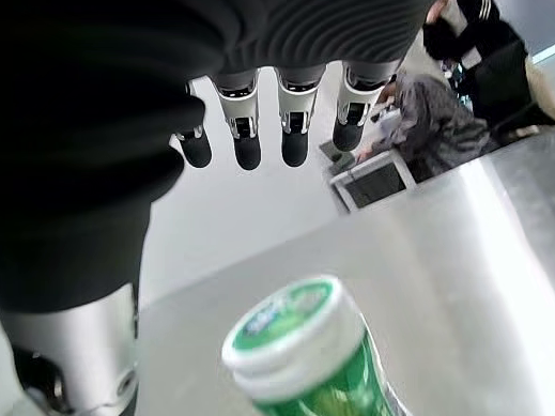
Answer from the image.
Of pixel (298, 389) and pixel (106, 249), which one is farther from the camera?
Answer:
Pixel (298, 389) is the farther one.
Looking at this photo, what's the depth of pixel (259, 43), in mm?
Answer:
Its depth is about 73 mm.
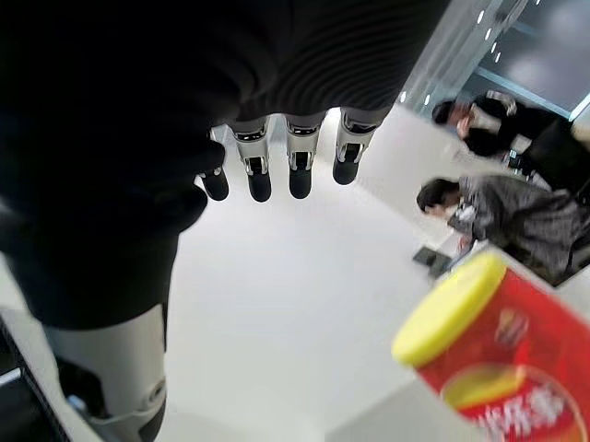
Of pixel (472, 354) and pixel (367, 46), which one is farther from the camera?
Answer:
Pixel (472, 354) is the farther one.
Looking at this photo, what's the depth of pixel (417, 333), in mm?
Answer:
Its depth is about 160 mm.
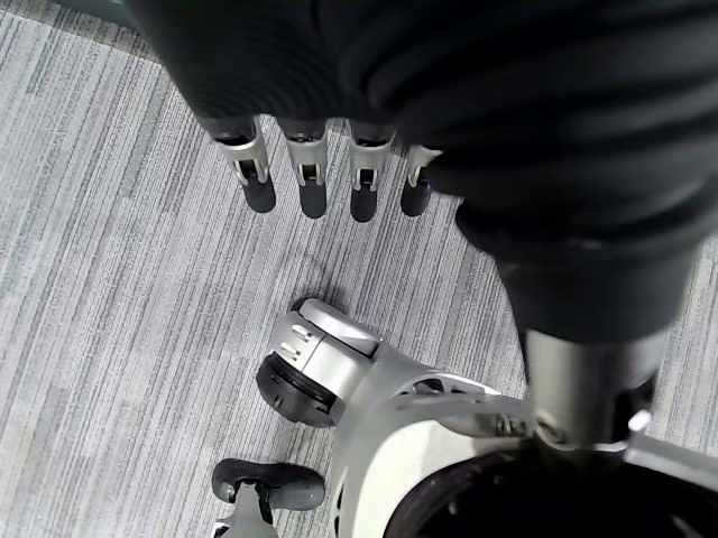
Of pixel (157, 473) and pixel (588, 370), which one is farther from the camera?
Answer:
Pixel (157, 473) is the farther one.
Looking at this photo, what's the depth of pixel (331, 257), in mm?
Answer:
Its depth is about 626 mm.
